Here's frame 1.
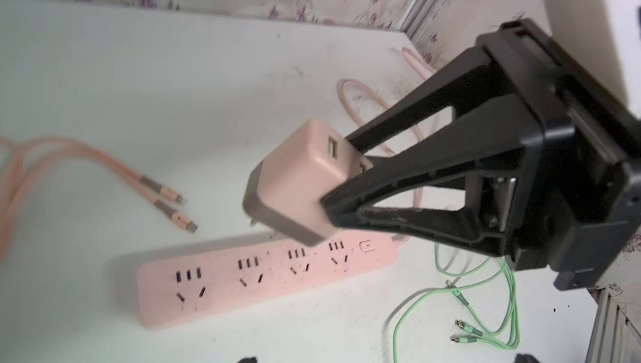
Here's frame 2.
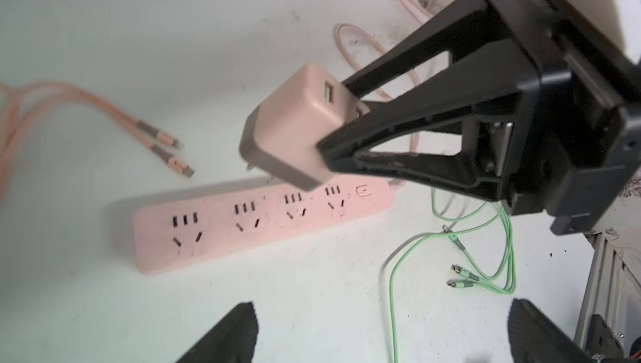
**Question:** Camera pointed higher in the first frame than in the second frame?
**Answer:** yes

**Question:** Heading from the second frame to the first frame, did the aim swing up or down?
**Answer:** up

